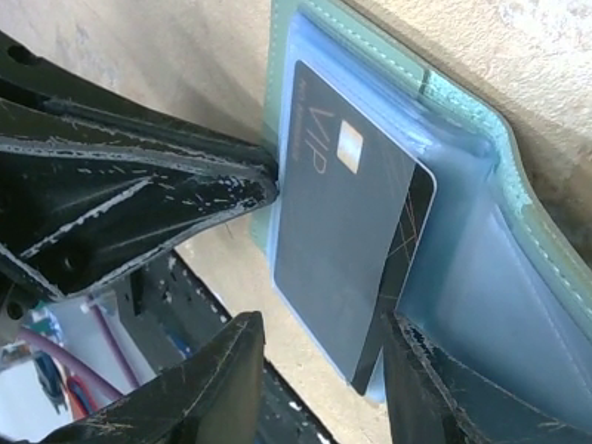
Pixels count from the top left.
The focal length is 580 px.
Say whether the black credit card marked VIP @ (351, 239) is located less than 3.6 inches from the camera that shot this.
no
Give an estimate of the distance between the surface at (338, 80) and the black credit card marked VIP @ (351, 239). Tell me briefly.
Around 1.6 inches.
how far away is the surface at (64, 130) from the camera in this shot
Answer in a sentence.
It's about 6.4 inches away.
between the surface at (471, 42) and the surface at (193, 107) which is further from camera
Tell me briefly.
The surface at (193, 107), I'd say.
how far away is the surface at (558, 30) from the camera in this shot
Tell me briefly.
4.1 inches or so.
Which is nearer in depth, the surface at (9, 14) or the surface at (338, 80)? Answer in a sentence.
The surface at (338, 80) sits closer.
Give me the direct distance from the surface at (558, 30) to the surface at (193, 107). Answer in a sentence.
I'd say 6.3 inches.
